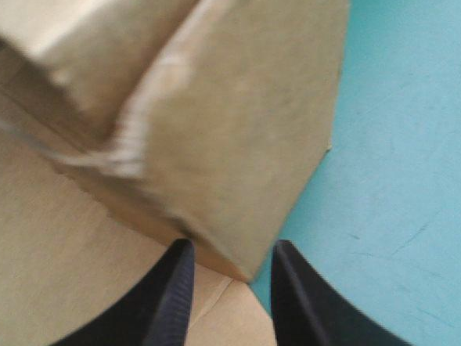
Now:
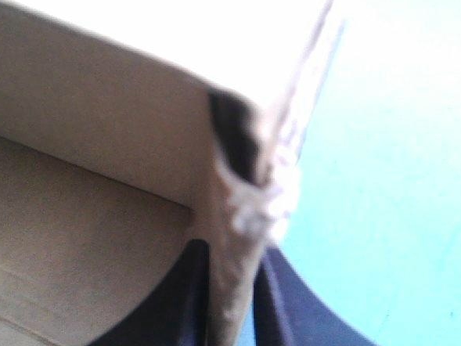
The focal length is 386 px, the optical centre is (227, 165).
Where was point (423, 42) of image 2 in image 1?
out of view
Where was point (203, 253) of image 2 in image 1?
on the gripper
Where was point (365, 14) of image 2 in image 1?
out of view
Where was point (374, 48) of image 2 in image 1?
out of view
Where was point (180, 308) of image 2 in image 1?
on the gripper
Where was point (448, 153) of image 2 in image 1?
out of view
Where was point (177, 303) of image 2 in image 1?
on the gripper
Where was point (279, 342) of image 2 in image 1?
on the gripper
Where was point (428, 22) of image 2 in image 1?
out of view
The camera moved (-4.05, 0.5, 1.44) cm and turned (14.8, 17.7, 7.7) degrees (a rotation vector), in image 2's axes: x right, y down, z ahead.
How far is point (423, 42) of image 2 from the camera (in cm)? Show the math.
Match in image 1: out of view, so can't triangulate
Depth ~ 36.6 cm
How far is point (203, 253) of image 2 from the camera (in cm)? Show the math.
Match in image 1: it moves with the camera, so can't triangulate
Depth ~ 10.7 cm
